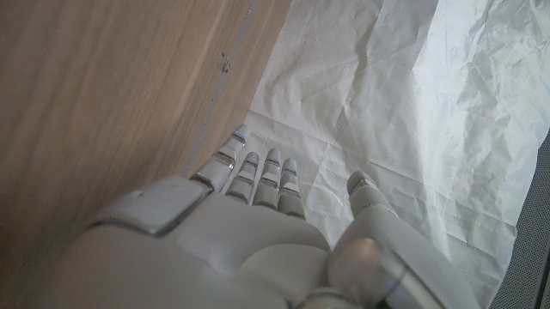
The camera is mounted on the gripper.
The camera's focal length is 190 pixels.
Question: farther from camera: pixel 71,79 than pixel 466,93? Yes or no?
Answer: No.

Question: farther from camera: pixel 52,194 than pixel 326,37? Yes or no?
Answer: No.

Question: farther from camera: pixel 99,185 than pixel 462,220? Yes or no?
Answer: No.

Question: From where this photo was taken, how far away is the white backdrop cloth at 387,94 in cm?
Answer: I'd say 49 centimeters.

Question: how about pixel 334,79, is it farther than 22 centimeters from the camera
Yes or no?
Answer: Yes.

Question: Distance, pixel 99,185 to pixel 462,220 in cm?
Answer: That's roughly 75 centimeters.

